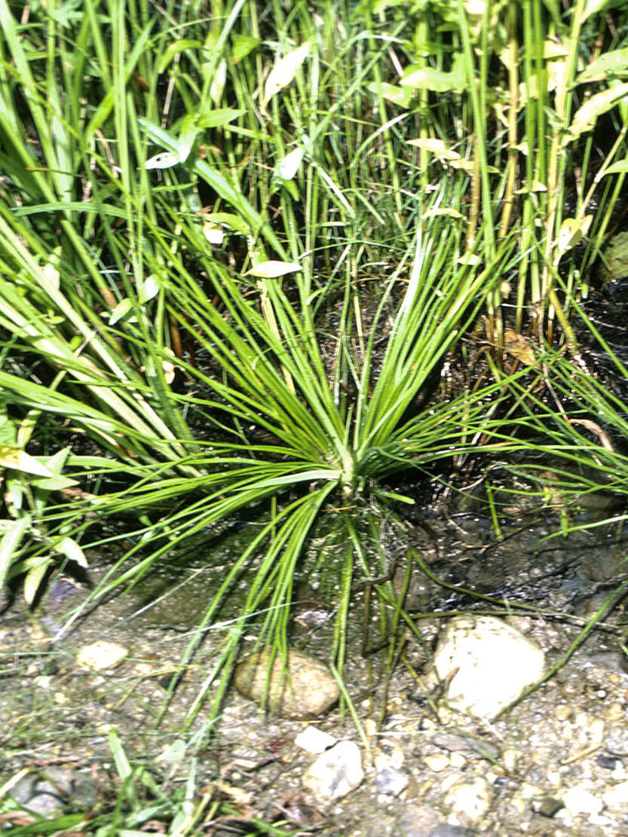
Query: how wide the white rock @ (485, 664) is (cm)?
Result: Approximately 9.4 cm.
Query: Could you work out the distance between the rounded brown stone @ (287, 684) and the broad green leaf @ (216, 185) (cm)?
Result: Approximately 48.0 cm.
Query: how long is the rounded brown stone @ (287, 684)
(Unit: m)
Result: Approximately 0.091 m.
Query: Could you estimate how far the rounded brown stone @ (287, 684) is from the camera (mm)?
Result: Approximately 1024 mm.
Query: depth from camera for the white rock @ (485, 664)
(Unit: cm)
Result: Approximately 102.2 cm.
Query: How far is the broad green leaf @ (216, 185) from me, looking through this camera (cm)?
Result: Approximately 116.1 cm.
